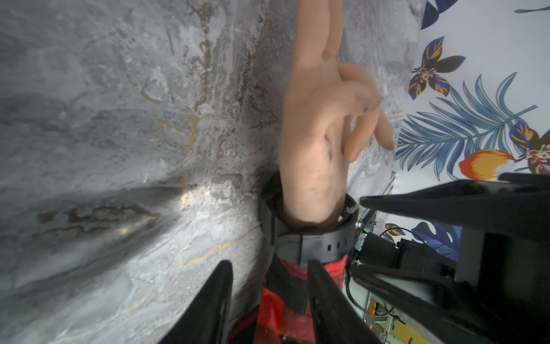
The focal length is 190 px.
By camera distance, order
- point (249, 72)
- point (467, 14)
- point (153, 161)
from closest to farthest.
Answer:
point (153, 161) < point (249, 72) < point (467, 14)

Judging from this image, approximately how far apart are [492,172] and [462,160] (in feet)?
0.193

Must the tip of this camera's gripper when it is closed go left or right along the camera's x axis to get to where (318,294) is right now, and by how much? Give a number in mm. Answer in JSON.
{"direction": "right", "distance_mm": 19}

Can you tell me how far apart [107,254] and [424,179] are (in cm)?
69.5

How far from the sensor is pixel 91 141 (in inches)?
2.91

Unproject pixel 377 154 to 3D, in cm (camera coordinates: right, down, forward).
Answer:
(21.6, -1.7, 39.0)

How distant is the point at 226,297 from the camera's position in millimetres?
84

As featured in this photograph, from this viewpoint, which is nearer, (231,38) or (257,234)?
(231,38)

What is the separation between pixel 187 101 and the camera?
9.7 cm

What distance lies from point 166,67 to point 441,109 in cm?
63.6

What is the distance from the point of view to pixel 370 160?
36.2 centimetres

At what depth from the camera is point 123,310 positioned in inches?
3.81

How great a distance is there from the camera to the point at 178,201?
0.105 meters

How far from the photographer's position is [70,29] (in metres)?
0.064

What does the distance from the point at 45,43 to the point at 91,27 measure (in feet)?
0.046

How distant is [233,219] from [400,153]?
60.4 cm

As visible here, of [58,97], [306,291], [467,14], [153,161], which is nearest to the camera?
[58,97]

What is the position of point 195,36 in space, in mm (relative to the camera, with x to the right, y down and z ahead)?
(-36, -57, 93)

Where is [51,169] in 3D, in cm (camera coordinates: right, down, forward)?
(-7.8, 0.2, 6.8)

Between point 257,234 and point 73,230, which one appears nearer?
point 73,230

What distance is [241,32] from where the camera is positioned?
11.0cm

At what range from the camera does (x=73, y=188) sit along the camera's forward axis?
0.073 m

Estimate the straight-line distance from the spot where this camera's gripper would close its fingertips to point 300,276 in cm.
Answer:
5.9

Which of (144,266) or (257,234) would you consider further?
(257,234)

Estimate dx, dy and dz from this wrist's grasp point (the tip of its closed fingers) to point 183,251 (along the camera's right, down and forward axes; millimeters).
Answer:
(-52, -1, 19)

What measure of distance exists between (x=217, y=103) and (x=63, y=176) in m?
0.070

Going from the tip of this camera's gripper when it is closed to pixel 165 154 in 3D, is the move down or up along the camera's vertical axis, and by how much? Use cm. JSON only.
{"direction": "up", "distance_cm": 5.5}
